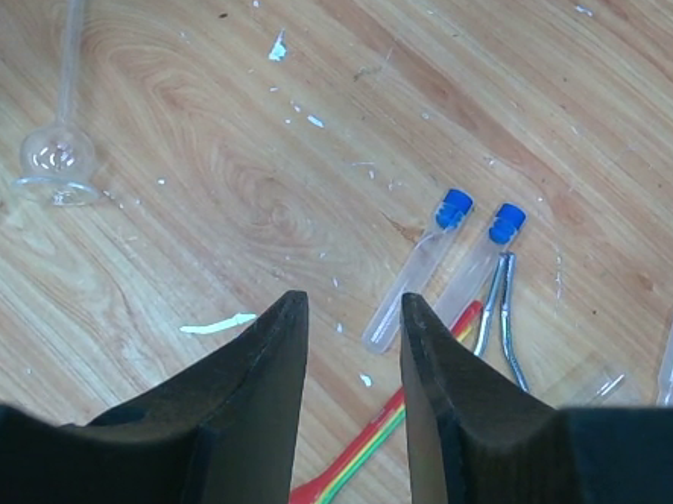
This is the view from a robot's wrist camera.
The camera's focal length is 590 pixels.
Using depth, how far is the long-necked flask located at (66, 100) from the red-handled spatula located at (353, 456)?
around 20.9 centimetres
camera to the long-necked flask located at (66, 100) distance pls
around 28.2 centimetres
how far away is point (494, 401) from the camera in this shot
around 8.0 centimetres
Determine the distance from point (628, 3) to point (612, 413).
around 32.7 centimetres
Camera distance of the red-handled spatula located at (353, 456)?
around 26.0 centimetres
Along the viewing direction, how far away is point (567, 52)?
around 29.1 centimetres
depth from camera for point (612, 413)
around 3.3 centimetres
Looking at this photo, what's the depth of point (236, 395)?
around 8.6 centimetres
